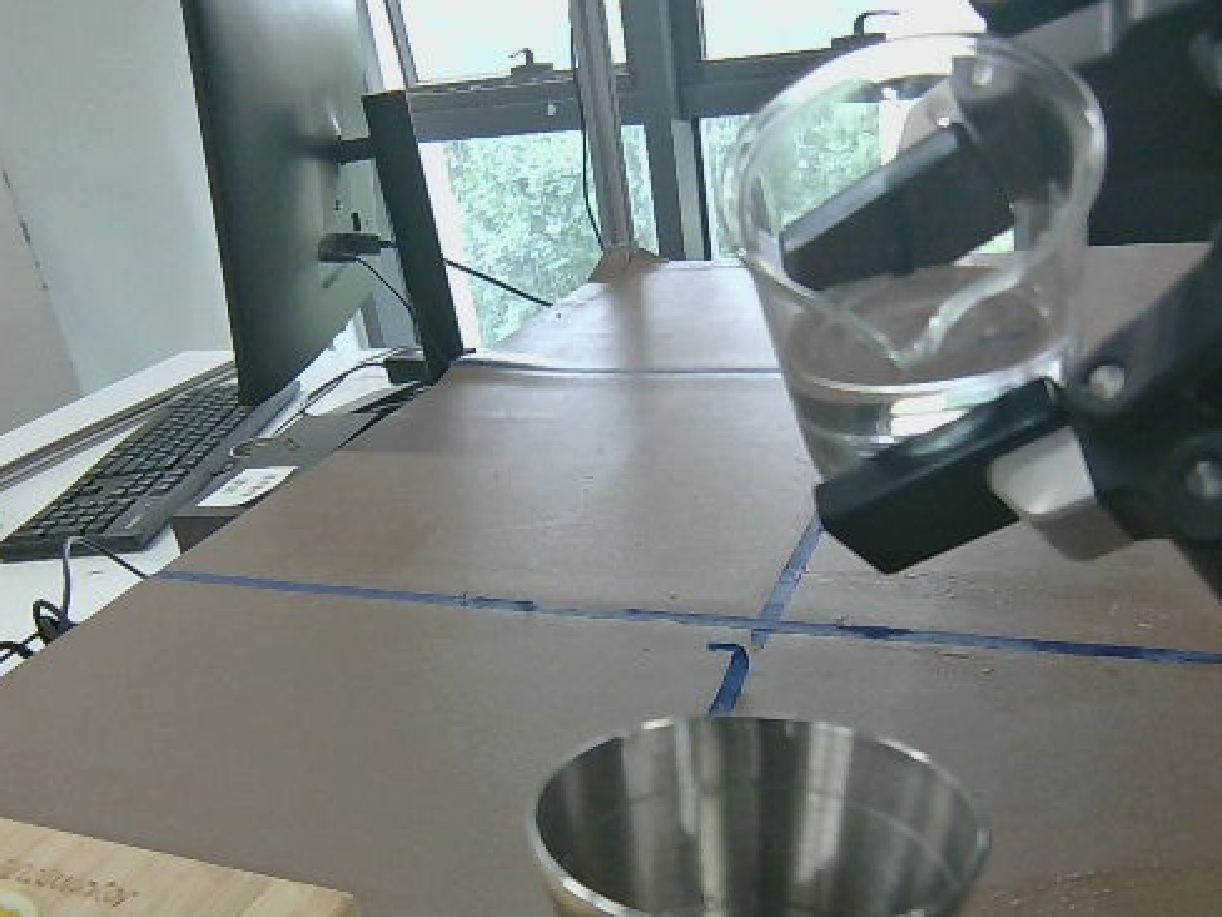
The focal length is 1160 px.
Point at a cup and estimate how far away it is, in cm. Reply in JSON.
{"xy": [907, 199], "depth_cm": 16.4}
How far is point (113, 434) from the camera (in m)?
1.331
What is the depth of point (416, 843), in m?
0.469
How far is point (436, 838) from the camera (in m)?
0.471
